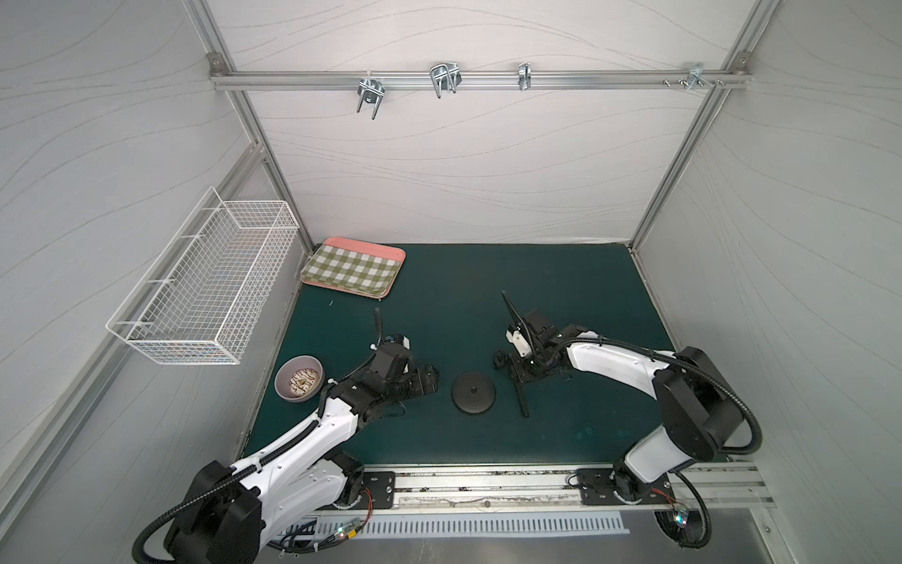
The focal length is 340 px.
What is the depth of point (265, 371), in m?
0.99
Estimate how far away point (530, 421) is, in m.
0.86
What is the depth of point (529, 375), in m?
0.80
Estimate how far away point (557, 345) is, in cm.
63.7
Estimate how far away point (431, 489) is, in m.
0.77
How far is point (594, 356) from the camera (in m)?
0.59
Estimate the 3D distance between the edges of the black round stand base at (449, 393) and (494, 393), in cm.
11.6
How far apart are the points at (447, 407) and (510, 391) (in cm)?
16.9
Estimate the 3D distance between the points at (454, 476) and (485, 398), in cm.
19.0
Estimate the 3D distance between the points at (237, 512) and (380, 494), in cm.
41.8
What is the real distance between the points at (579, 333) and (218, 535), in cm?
60.7
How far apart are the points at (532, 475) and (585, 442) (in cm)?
15.7
